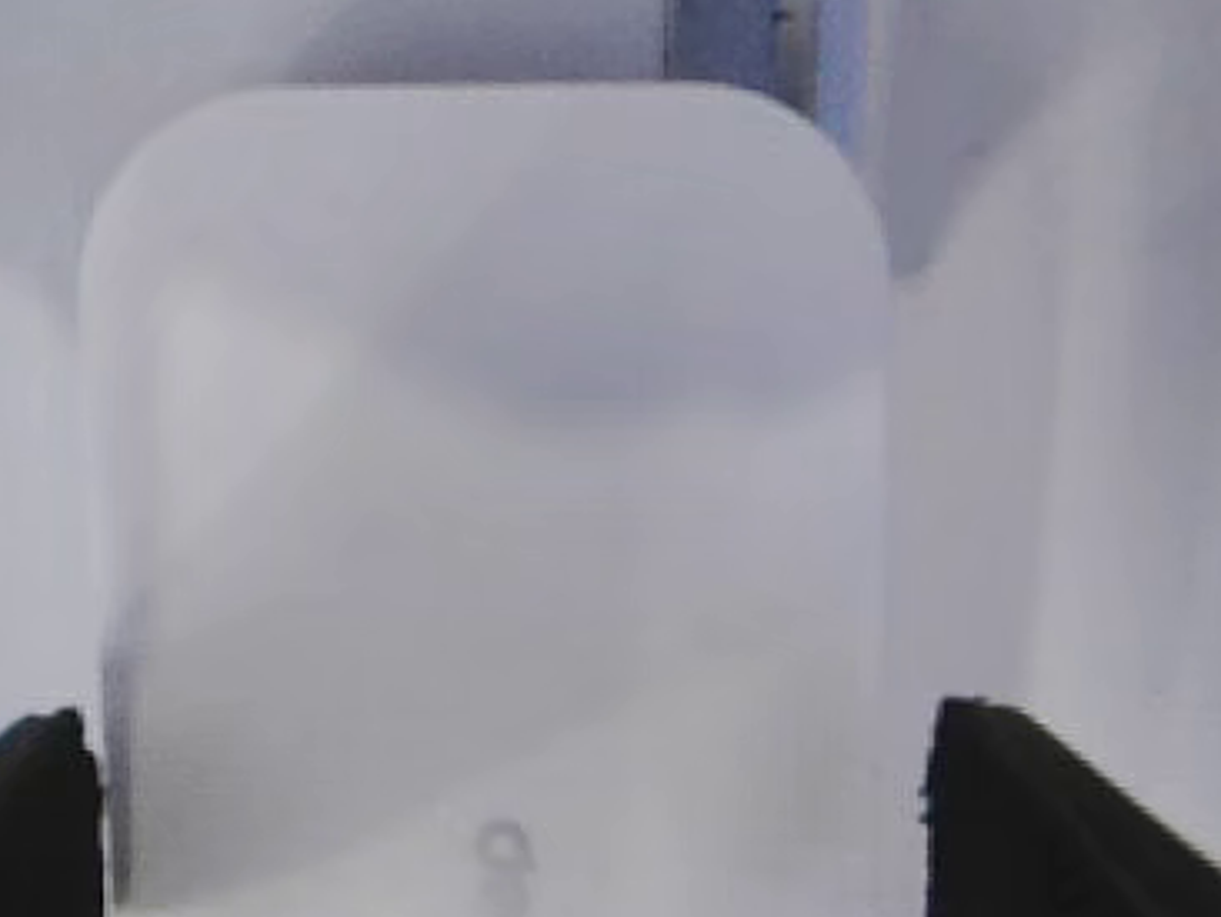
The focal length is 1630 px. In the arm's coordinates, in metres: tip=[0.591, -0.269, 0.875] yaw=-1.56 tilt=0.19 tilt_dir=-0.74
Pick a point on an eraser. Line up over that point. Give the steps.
Eraser: at (488, 501)
Where the gripper would land: (489, 738)
Error right in the image ~ 0.000 m
Error up in the image ~ 0.020 m
Image right, in the arm's axes = (cos(yaw), sin(yaw)) = (cos(-1.56), sin(-1.56)) = (0.011, -1.000)
Image up, in the arm's axes = (-sin(yaw), cos(yaw)) = (1.000, 0.011)
Move = error right * image right + error up * image up = 0.000 * (0.011, -1.000) + 0.020 * (1.000, 0.011) = (0.020, 0.000) m
New position = tip + move = (0.591, -0.269) + (0.020, 0.000) = (0.611, -0.269) m
Distance to move = sqrt(0.020**2 + 0.000**2) = 0.02000 m
Lined up already (within 0.02 m)? 0.02000 >= 0.02, so no
